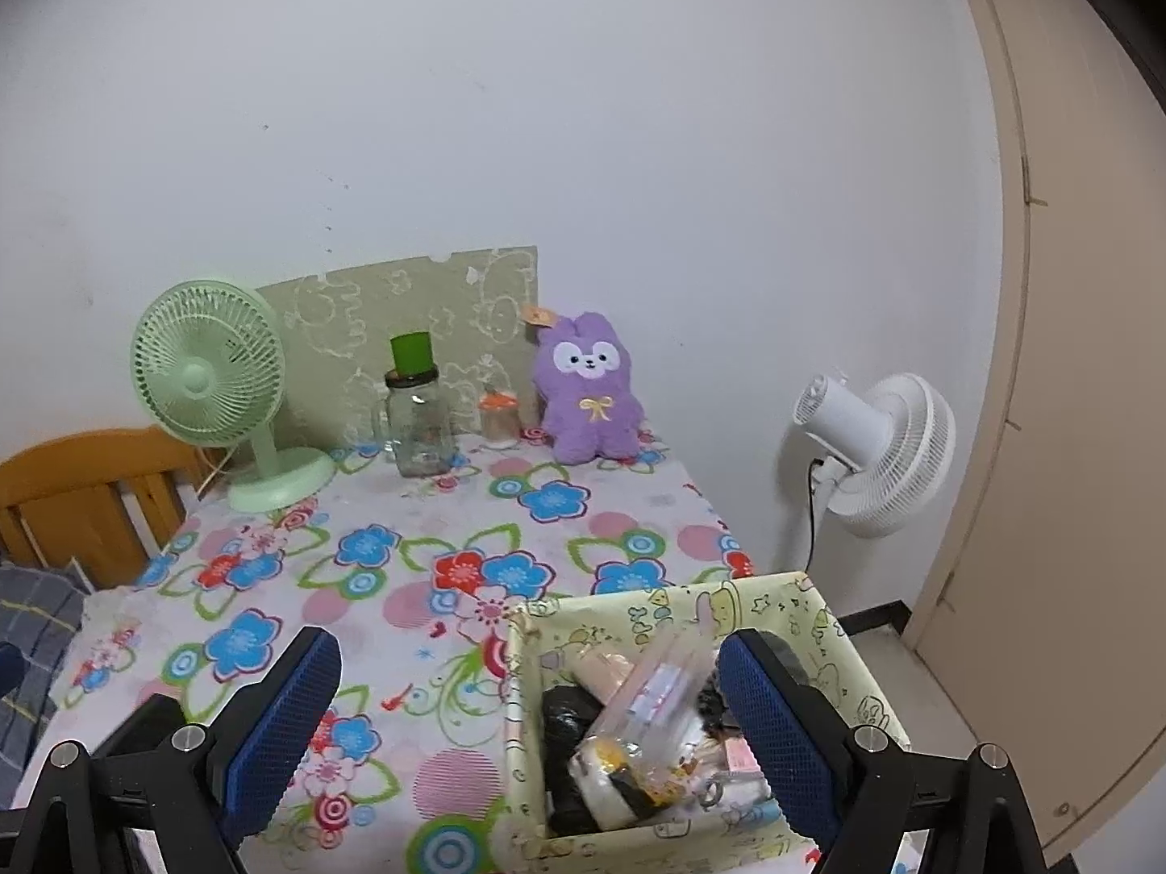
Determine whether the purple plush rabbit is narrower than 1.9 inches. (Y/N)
N.

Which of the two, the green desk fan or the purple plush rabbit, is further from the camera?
The purple plush rabbit.

